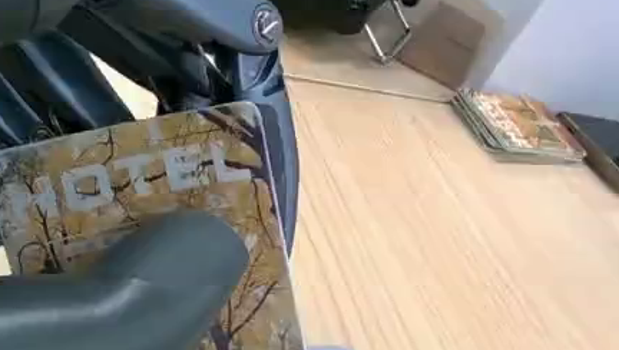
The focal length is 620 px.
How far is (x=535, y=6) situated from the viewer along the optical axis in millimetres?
424

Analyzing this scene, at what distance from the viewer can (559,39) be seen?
17.60 inches

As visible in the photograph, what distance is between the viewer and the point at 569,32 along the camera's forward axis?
0.44 m

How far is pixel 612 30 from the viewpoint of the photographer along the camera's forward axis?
45.8 centimetres
